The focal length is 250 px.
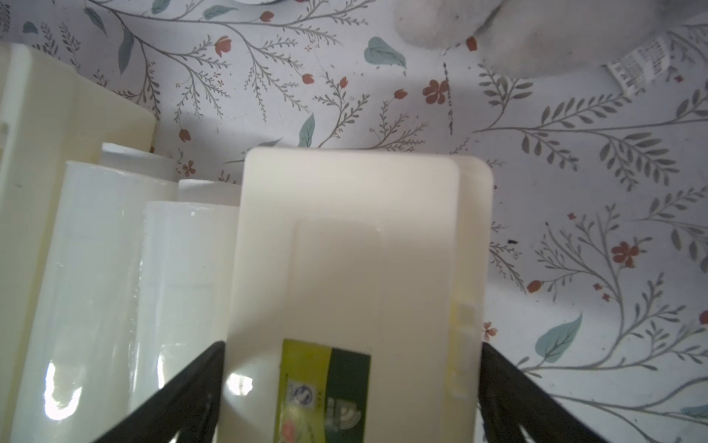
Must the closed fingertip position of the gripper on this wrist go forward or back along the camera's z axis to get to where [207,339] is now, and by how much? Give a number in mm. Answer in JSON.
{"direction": "forward", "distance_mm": 35}

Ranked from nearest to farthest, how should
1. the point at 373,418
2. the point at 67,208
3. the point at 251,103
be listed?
1. the point at 373,418
2. the point at 67,208
3. the point at 251,103

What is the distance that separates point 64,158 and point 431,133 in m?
0.230

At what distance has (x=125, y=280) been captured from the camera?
0.500 ft

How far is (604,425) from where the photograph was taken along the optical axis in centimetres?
13.9

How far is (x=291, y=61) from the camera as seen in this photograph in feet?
0.619

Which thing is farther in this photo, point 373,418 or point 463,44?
point 463,44

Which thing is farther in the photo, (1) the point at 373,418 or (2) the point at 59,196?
(2) the point at 59,196

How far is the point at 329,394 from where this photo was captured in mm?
81

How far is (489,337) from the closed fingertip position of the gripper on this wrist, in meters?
0.104

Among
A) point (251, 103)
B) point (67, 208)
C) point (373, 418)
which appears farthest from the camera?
point (251, 103)

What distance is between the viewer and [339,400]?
0.080 m

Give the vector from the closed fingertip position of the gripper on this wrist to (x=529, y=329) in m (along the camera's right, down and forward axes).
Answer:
(0.107, 0.012, 0.054)

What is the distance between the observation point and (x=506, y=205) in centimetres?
15.5

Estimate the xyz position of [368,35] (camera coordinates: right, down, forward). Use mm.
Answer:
(13, -122, 178)

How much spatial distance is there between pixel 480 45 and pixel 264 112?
0.155 m

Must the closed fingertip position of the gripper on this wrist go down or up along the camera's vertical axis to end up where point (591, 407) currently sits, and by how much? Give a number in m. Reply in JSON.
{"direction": "down", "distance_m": 0.050}

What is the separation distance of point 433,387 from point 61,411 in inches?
8.45

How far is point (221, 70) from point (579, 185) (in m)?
0.264

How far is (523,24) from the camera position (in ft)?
0.408

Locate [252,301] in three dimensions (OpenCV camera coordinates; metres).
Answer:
(-0.034, 0.027, 0.086)

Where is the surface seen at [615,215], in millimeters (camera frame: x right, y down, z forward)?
(154, -1, 144)

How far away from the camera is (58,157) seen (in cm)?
14.8

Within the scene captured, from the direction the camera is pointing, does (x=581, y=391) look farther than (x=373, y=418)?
Yes

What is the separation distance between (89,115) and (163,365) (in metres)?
0.156

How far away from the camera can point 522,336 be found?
0.149 metres
